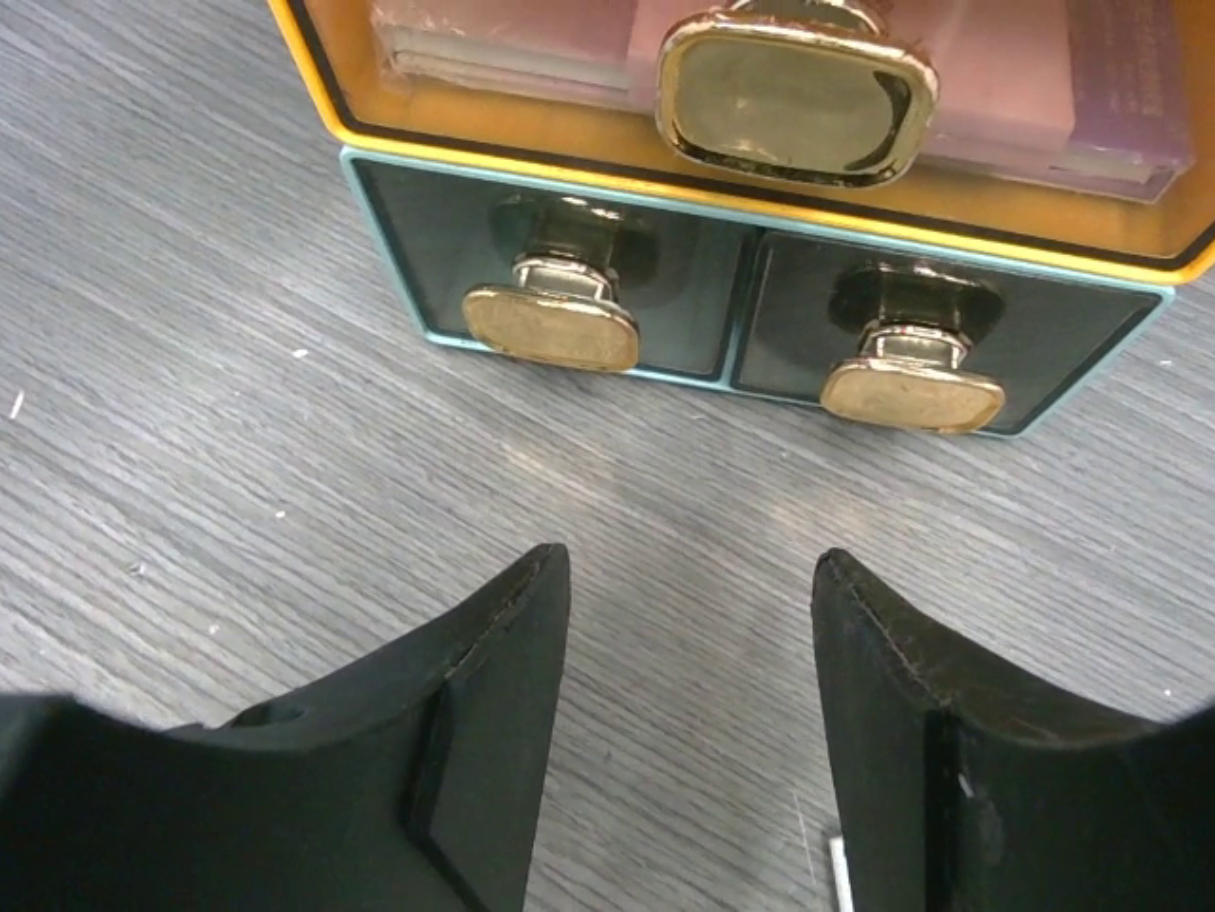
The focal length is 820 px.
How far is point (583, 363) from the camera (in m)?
0.192
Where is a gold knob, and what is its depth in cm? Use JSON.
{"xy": [798, 95], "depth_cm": 11.4}
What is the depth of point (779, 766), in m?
0.190
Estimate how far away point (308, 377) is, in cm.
21.7
